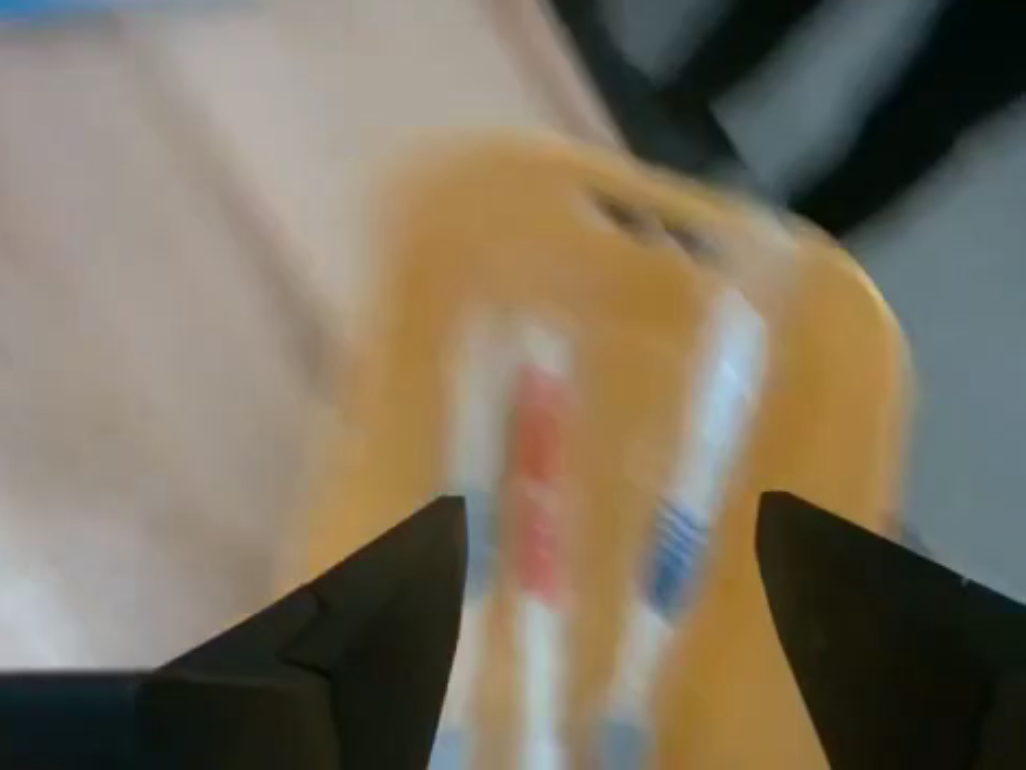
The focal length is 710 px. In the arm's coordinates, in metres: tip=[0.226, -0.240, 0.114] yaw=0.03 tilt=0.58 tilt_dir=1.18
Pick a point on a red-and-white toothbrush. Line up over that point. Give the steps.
Red-and-white toothbrush: at (535, 499)
Spot straight below the gripper: (495, 509)
Error right in the picture ≈ 0.013 m
Error up in the picture ≈ 0.003 m
Picture right, in the arm's axes = (cos(yaw), sin(yaw)) = (cos(0.03), sin(0.03)) = (1.000, 0.030)
Picture up, in the arm's axes = (-sin(yaw), cos(yaw)) = (-0.030, 1.000)
Move = error right × picture right + error up × picture up = 0.013 × (1.000, 0.030) + 0.003 × (-0.030, 1.000) = (0.013, 0.003) m
New position = tip + move = (0.226, -0.240) + (0.013, 0.003) = (0.239, -0.237) m
Length of the move = √(0.013² + 0.003²) = 0.013 m
Lined up before moving (within 0.02 m)? 0.013 < 0.02, so yes
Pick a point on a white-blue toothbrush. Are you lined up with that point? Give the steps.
White-blue toothbrush: at (694, 499)
Spot straight below the gripper: (495, 509)
Error right in the picture ≈ 0.056 m
Error up in the picture ≈ 0.002 m
Picture right, in the arm's axes = (cos(yaw), sin(yaw)) = (cos(0.03), sin(0.03)) = (1.000, 0.030)
Picture up, in the arm's axes = (-sin(yaw), cos(yaw)) = (-0.030, 1.000)
Move = error right × picture right + error up × picture up = 0.056 × (1.000, 0.030) + 0.002 × (-0.030, 1.000) = (0.056, 0.004) m
New position = tip + move = (0.226, -0.240) + (0.056, 0.004) = (0.282, -0.236) m
Length of the move = √(0.056² + 0.004²) = 0.056 m
Lined up (within 0.02 m)? 0.056 ≥ 0.02, so no
